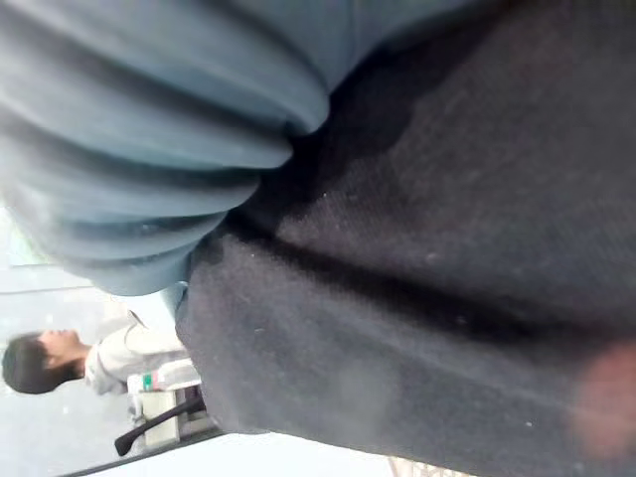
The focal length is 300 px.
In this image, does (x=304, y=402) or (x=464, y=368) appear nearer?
(x=464, y=368)

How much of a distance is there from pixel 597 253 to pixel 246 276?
0.078m

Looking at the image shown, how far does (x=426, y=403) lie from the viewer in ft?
0.257

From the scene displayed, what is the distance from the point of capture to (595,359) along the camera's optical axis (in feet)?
0.218

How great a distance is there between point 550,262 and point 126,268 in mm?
98

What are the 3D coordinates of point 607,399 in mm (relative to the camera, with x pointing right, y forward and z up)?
(66, 65, -33)

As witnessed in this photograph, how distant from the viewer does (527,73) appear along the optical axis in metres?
0.060

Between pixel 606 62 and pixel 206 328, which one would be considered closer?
pixel 606 62

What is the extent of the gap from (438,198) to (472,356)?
0.119 feet

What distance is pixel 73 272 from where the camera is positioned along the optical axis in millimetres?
74

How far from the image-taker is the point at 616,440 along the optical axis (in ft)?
0.218

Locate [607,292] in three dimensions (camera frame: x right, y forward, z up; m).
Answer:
(0.063, 0.063, -0.009)

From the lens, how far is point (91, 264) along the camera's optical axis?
0.071m

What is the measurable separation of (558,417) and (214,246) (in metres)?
0.097

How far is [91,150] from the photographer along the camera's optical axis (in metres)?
0.050

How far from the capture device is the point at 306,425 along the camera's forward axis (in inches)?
3.88

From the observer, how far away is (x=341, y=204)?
2.73 inches

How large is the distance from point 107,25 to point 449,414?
0.103 meters

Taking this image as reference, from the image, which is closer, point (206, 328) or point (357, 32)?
point (357, 32)

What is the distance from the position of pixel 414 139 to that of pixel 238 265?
52mm

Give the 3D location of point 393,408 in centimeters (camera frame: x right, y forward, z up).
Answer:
(2.2, 8.2, -4.3)
